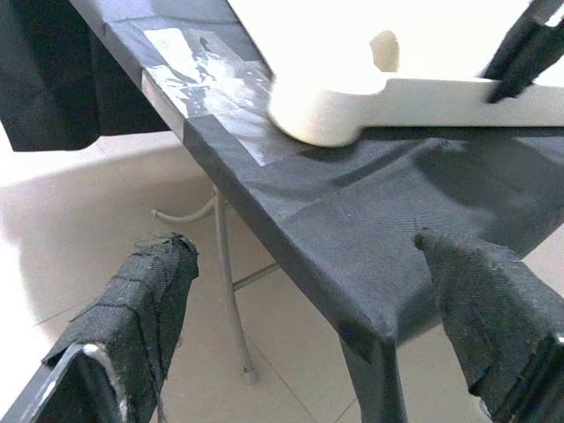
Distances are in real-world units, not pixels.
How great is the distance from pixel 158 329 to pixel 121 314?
0.013 meters

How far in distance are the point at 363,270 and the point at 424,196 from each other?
69 mm

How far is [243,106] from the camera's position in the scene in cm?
20.8

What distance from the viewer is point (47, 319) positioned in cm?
74.7

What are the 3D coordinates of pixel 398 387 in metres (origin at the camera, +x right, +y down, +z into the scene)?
(0.041, 0.065, 0.131)

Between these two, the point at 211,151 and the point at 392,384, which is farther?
the point at 211,151

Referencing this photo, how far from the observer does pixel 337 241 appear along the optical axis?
0.511ft

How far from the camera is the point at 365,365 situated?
0.435 feet

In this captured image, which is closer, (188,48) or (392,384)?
(392,384)

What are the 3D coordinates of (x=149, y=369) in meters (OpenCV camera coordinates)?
(-0.028, 0.033, 0.073)

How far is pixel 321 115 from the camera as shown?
0.650 ft

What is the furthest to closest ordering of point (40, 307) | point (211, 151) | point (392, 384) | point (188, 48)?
point (40, 307) > point (188, 48) > point (211, 151) > point (392, 384)

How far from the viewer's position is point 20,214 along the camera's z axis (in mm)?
889

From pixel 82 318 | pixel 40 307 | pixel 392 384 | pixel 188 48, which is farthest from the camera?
pixel 40 307

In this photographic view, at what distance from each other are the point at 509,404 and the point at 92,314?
0.078 m

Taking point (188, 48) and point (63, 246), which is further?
point (63, 246)

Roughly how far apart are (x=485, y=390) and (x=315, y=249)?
3.30 inches

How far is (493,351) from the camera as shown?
0.071m

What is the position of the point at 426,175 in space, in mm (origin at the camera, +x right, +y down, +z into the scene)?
(80, -20, 206)

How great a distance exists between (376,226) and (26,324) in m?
0.832

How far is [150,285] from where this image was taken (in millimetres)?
74

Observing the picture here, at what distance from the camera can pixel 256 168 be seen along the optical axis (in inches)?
6.91

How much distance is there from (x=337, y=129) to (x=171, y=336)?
15.0 cm
